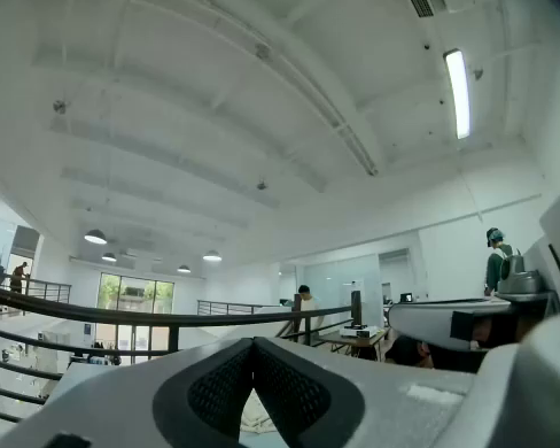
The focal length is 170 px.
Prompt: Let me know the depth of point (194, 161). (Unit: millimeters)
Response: About 3366 mm

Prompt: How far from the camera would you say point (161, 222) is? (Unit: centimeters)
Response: About 497.9 cm

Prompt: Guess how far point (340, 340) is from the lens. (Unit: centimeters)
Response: About 150.3 cm

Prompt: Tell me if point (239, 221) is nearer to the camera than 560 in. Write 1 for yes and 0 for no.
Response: 1

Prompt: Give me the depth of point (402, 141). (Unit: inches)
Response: About 110.8 in

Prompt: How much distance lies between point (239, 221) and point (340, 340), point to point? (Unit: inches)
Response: About 189.8 in

